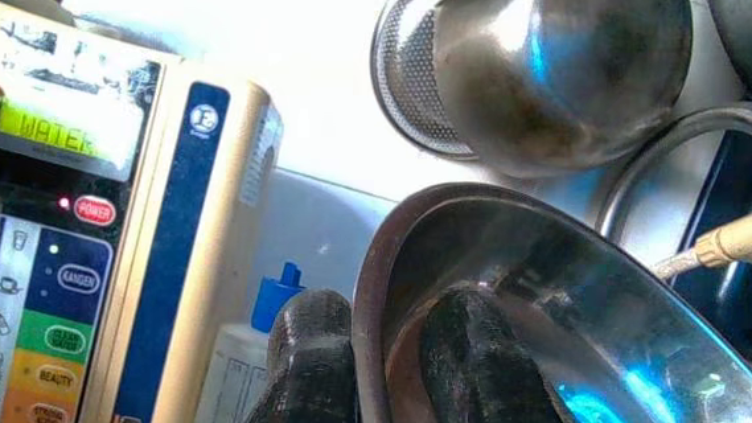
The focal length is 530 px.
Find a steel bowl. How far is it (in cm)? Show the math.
Position in the image: (562, 64)
Opposite edges: (435, 72), (686, 72)
Size in the image = 686 - 435 = 251 px
True size ~ 17.6 cm
Distance from the camera = focal length * true size / size in the image = 530 * 17.6 / 251 = 37.2 cm
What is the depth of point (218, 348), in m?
0.258
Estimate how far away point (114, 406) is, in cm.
25.3
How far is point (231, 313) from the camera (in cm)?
26.9
